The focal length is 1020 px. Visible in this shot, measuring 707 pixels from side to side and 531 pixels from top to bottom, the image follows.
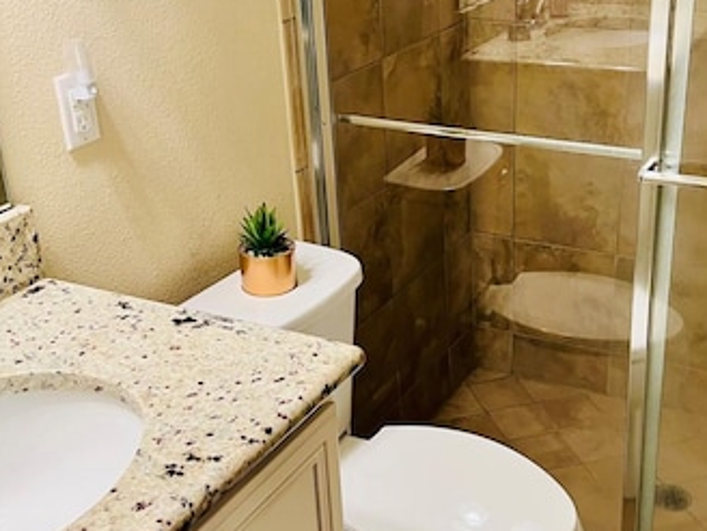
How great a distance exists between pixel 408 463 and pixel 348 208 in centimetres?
70

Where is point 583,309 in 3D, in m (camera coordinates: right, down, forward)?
(0.59, 0.11, 2.58)

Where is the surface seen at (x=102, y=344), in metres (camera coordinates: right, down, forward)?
(-0.32, 0.10, 1.35)

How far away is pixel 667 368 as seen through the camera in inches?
84.0

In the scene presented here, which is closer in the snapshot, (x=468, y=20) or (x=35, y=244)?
(x=35, y=244)

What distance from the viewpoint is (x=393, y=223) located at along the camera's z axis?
8.14ft

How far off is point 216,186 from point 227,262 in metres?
0.15

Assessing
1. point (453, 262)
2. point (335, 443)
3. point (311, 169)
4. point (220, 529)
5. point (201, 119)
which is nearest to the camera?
point (220, 529)

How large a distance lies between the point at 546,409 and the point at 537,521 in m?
0.96

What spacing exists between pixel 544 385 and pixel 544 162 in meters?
0.63

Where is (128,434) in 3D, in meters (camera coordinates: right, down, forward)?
(-0.27, 0.20, 1.26)

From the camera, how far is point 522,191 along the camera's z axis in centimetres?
248

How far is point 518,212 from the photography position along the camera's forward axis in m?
2.54

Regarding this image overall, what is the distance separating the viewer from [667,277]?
2.04 metres

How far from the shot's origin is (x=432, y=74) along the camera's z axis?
8.11 feet

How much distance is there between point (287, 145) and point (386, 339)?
2.08 ft

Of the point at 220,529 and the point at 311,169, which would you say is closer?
the point at 220,529

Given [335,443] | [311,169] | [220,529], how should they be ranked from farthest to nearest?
[311,169]
[335,443]
[220,529]

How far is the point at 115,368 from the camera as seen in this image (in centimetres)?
128

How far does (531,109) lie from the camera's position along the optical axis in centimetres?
251

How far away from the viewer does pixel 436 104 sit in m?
2.49

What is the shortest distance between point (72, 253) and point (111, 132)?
0.66 ft

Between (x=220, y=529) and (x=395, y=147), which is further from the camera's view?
(x=395, y=147)
